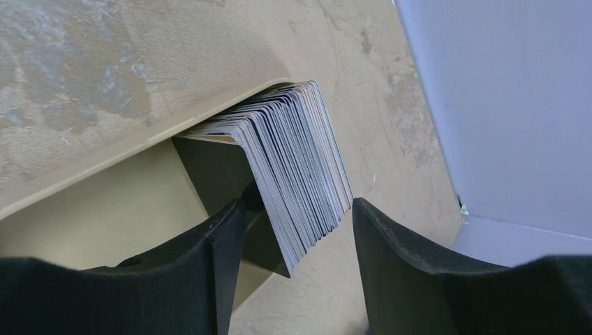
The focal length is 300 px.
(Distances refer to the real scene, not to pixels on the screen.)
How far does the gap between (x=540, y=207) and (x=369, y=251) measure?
50.8 cm

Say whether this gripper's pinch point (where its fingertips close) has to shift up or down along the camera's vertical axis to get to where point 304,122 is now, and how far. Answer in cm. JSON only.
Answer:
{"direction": "up", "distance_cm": 4.1}

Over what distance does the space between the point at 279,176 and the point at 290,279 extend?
133 millimetres

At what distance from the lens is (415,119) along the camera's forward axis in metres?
0.372

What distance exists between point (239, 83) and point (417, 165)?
27.7 cm

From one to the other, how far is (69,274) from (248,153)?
0.099 meters

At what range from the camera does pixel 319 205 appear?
17.3cm

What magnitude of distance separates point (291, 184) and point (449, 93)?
0.344m

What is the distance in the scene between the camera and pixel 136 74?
15.3cm

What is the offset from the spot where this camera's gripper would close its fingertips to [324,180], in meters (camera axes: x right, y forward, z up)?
(0.015, 0.025, 0.011)

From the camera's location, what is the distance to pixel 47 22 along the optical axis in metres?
0.128

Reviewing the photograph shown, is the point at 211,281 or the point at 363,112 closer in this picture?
the point at 211,281

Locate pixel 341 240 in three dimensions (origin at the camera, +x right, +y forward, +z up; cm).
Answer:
(3.8, 29.5, -6.6)

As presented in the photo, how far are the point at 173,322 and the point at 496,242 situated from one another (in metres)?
0.611

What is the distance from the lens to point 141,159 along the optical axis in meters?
0.158

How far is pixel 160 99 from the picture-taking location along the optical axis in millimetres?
163

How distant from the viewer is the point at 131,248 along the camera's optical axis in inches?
6.36

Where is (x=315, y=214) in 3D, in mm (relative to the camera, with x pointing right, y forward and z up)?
(8, 171, -24)

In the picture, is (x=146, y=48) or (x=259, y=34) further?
(x=259, y=34)

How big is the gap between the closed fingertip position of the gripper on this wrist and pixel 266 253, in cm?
3.8

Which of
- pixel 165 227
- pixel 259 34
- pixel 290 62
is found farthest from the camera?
pixel 290 62

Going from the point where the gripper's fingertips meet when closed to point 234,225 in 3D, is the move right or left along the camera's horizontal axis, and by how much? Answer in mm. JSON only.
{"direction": "left", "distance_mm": 25}

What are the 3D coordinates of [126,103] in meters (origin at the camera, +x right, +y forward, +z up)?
(-0.089, 0.152, 0.035)

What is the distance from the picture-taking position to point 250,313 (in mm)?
225

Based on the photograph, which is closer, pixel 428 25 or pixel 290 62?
pixel 290 62

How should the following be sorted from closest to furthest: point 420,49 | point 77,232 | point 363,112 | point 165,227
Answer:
point 77,232 < point 165,227 < point 363,112 < point 420,49

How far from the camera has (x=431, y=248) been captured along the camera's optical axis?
84 millimetres
